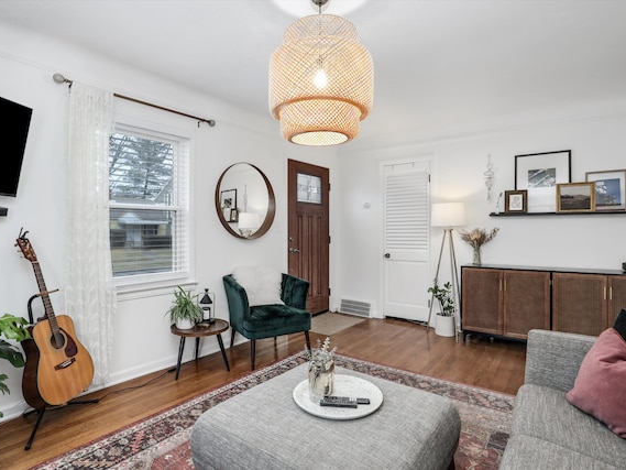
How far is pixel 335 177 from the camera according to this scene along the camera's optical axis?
5468 mm

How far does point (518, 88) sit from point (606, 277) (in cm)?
193

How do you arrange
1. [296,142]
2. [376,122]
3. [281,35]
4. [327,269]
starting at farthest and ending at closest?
[327,269] > [376,122] > [281,35] > [296,142]

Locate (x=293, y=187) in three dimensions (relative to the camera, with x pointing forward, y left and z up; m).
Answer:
(4.61, 0.26, 0.61)

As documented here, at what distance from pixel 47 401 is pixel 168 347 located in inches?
44.1

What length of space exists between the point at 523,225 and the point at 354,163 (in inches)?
91.8

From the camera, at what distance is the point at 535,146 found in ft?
13.4

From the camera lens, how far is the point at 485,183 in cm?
434

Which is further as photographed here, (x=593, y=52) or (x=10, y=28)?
(x=593, y=52)

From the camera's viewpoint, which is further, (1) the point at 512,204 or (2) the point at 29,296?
(1) the point at 512,204

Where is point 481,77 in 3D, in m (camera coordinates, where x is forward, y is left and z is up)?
(3.23, -1.49, 1.40)

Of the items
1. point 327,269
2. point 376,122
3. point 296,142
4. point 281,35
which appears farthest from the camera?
point 327,269

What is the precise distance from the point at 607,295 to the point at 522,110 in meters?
2.09

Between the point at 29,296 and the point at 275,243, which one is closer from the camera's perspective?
the point at 29,296

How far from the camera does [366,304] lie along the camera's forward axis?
205 inches

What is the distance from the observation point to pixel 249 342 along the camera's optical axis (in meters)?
3.94

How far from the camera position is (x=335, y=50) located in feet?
5.64

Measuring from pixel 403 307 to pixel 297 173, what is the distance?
7.60ft

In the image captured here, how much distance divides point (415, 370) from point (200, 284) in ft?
7.01

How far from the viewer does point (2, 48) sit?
7.41 ft

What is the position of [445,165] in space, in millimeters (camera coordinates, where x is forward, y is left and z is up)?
(4607, -1671, 882)

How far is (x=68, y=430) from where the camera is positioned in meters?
2.15

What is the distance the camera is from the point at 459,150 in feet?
14.8
